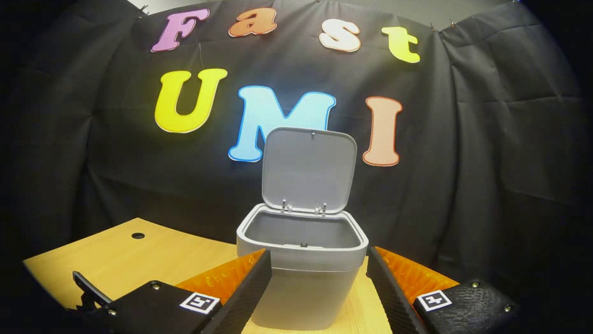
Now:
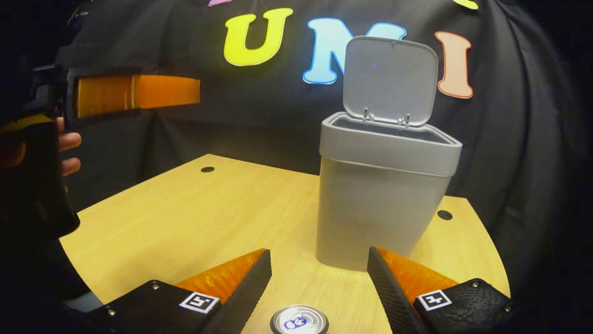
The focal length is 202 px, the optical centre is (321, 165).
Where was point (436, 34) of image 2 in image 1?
[367, 100]
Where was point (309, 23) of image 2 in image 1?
[240, 91]
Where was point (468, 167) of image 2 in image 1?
[394, 227]
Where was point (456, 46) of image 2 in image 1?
[385, 111]
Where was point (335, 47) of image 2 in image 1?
[262, 122]
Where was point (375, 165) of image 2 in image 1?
[287, 271]
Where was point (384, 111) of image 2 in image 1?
[301, 202]
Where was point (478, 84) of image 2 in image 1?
[406, 148]
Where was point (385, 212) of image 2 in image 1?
[303, 302]
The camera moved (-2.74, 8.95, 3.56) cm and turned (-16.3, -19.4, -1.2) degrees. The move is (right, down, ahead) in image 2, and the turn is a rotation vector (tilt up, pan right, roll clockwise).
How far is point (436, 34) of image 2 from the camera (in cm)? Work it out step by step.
Same point in image 1: (367, 100)
Lens distortion: too large to triangulate
Estimated depth ≈ 49.1 cm
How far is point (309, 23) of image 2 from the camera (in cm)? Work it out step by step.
Same point in image 1: (240, 91)
Lens distortion: too large to triangulate
Estimated depth ≈ 55.3 cm
